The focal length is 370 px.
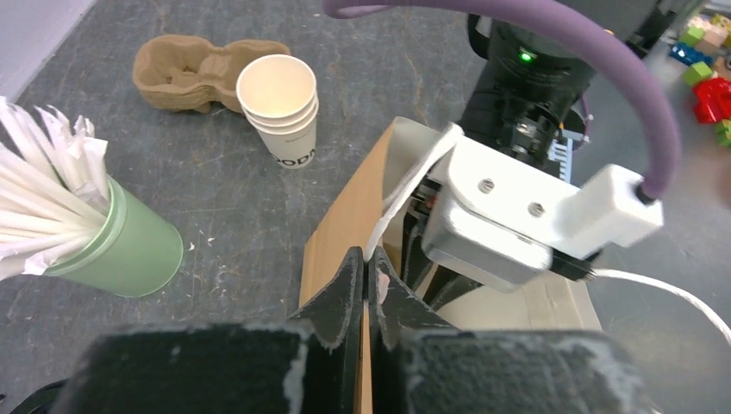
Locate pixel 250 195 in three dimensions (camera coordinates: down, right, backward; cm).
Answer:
(-1.8, -16.9, -52.1)

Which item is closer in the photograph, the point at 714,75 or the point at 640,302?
the point at 640,302

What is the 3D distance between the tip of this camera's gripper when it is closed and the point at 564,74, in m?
0.115

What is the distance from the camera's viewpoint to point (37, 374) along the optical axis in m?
0.422

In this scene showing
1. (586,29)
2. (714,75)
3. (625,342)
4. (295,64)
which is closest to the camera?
(586,29)

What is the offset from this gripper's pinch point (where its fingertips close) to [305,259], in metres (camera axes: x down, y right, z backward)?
(0.046, -0.081, -0.319)

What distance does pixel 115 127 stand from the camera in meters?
0.552

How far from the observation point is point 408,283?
0.248m

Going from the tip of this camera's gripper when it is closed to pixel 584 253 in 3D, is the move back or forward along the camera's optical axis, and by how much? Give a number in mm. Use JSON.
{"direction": "back", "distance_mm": 25}

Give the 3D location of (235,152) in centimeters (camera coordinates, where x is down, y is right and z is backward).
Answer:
(-8.2, -19.9, -54.6)

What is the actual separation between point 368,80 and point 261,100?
22.7 cm

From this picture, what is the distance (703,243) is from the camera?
20.72 inches

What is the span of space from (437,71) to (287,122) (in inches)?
12.61

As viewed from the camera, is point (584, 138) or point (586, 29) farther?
point (584, 138)

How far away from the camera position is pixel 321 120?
1.887 feet

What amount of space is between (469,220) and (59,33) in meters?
0.794

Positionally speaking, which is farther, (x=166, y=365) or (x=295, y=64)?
(x=295, y=64)

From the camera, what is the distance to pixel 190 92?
499mm

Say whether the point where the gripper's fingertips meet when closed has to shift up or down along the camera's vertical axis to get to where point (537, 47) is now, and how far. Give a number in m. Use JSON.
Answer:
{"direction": "up", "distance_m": 0.083}

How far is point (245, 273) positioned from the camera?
0.478 meters

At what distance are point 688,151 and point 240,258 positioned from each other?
69.9 centimetres

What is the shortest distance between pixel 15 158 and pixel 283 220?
274 mm

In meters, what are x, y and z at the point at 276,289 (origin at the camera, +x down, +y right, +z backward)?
(0.103, -0.121, -0.473)

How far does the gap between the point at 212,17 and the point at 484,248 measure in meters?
0.701

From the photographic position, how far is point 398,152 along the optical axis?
0.724 feet

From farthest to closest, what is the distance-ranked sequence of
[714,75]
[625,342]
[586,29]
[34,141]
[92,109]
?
1. [714,75]
2. [92,109]
3. [625,342]
4. [34,141]
5. [586,29]

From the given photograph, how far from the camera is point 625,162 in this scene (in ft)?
1.878
